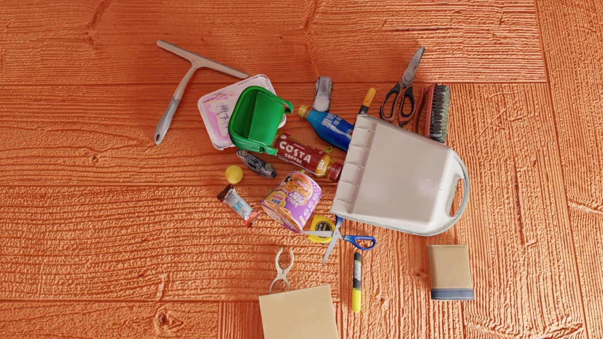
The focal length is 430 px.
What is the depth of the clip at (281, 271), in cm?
91.1
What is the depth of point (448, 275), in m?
0.89
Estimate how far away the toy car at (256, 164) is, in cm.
96.0
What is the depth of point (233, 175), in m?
0.94
